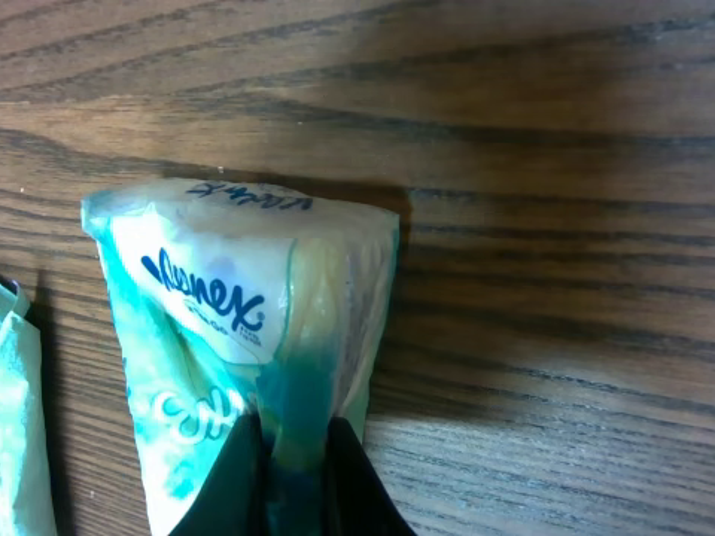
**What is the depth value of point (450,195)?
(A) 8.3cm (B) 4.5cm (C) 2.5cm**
(A) 8.3cm

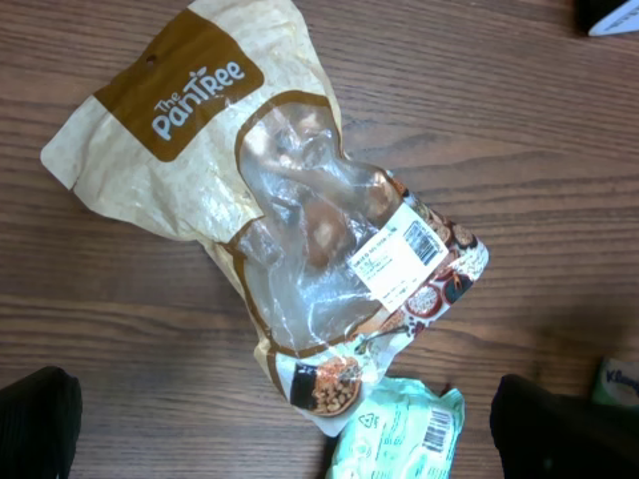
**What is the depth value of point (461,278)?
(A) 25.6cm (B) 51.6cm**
(A) 25.6cm

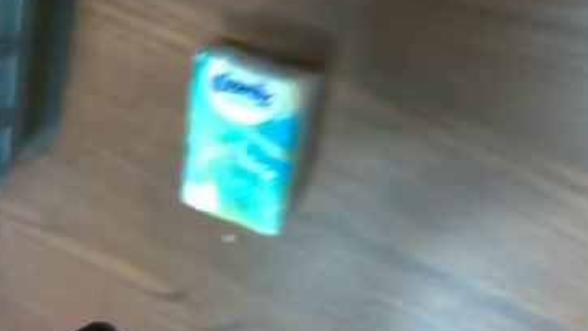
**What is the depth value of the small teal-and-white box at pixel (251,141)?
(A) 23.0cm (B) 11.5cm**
(A) 23.0cm

